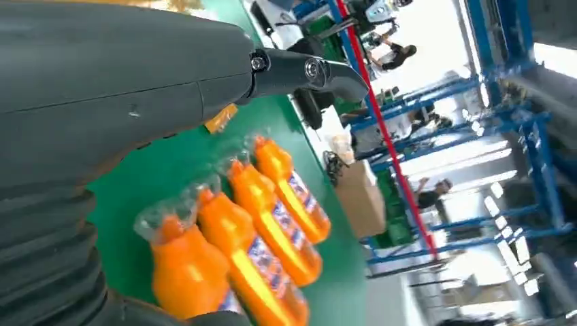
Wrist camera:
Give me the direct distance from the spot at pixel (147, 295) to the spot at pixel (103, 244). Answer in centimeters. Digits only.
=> 7.3
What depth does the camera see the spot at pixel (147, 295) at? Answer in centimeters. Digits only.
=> 31.4
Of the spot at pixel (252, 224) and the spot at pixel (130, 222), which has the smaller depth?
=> spot at pixel (130, 222)
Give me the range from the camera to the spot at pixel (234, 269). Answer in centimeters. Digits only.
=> 38.6
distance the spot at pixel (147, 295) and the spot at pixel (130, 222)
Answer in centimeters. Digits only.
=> 8.3
